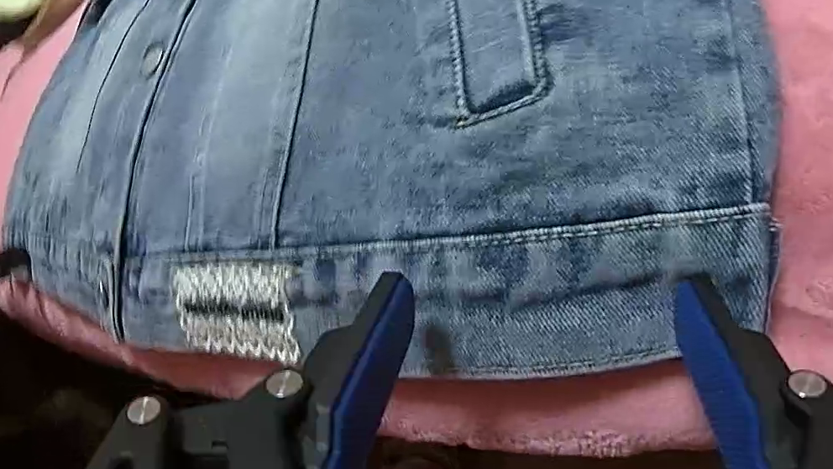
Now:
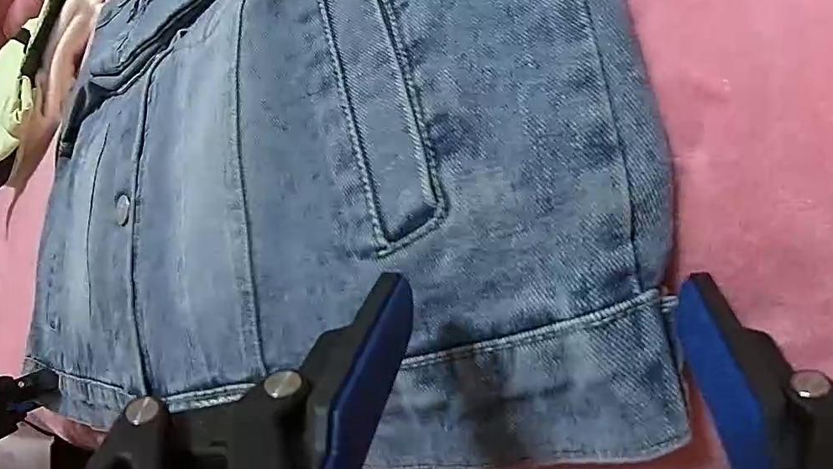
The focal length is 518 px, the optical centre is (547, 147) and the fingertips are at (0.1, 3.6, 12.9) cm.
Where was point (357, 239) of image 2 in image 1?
[435, 107]
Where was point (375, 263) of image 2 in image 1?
[452, 133]
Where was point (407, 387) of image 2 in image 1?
[460, 269]
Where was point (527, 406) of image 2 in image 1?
[600, 300]
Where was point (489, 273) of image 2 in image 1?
[584, 157]
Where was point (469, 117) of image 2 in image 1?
[588, 11]
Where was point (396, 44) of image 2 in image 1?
out of view
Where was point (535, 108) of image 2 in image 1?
[658, 13]
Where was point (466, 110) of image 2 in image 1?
[584, 5]
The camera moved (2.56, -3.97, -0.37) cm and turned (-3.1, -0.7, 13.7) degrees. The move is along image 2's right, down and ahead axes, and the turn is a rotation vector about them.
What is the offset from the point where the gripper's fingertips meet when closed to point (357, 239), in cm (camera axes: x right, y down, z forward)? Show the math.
In image 1: (435, 107)
Lens distortion: small
Corrected for the turn = (435, 107) rotated by (3.1, 0.7, -13.7) degrees = (431, 106)
Parallax in y = 106 - 239 = -133 px
Pixels from centre = 106 - 147 = -41 px
Depth = (focal length × move down - pixels from centre × move ahead) / parallax = (518 × (-3.97) - (-41) × (-0.37)) / (-133) = (-2056.46 - 15.17) / (-133) = -2071.63 / (-133) = 15.6 cm
Right of the camera ≈ -6.1 cm
Down from the camera ≈ 2.9 cm
From the fingertips = (right, down, depth) - fingertips = (-6.1, 2.9, 15.6) - (0.1, 3.6, 12.9) = (-6.2, -0.7, 2.7) cm
Would closing now pinch that exact spot? no
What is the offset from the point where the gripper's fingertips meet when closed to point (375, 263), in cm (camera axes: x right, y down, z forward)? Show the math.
In image 1: (452, 133)
Lens distortion: small
Corrected for the turn = (452, 133) rotated by (3.1, 0.7, -13.7) degrees = (454, 127)
Parallax in y = 127 - 263 = -136 px
Pixels from centre = 127 - 147 = -20 px
Depth = (focal length × move down - pixels from centre × move ahead) / parallax = (518 × (-3.97) - (-20) × (-0.37)) / (-136) = (-2056.46 - 7.4) / (-136) = -2063.86 / (-136) = 15.2 cm
Right of the camera ≈ -5.3 cm
Down from the camera ≈ 3.6 cm
From the fingertips = (right, down, depth) - fingertips = (-5.3, 3.6, 15.2) - (0.1, 3.6, 12.9) = (-5.4, 0.0, 2.3) cm
Would closing now pinch that exact spot? no
